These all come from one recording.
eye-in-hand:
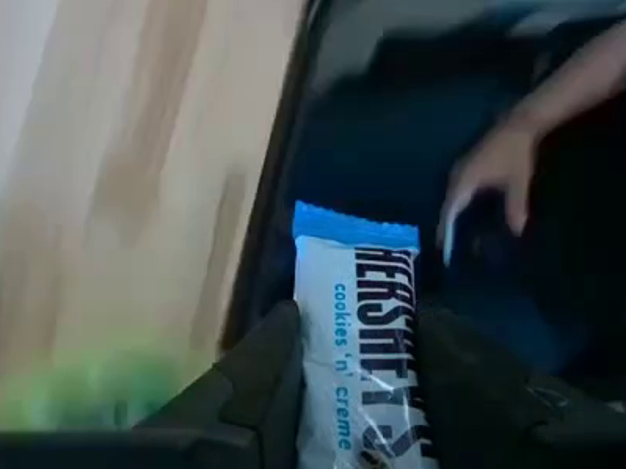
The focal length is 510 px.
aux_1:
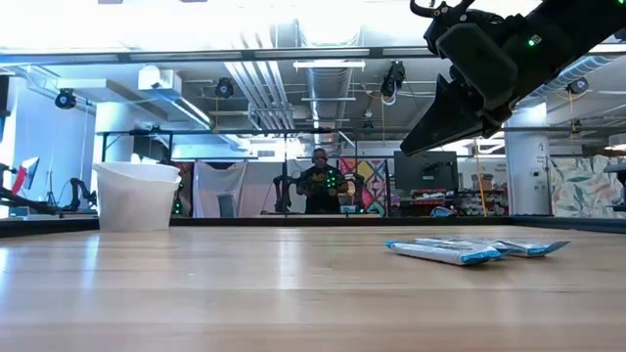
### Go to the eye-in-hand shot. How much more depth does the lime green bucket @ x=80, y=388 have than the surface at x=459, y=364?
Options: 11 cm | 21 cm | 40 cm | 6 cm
21 cm

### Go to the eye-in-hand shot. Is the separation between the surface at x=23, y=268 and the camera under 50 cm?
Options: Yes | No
Yes

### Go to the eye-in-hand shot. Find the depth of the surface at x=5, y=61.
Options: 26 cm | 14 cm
26 cm

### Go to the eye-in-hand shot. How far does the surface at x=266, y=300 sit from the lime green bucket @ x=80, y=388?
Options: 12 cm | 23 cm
12 cm

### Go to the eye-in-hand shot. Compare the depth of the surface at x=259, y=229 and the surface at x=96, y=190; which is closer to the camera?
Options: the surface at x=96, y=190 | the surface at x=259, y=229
the surface at x=96, y=190

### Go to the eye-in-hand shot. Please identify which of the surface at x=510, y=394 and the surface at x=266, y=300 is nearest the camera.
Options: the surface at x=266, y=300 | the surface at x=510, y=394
the surface at x=510, y=394

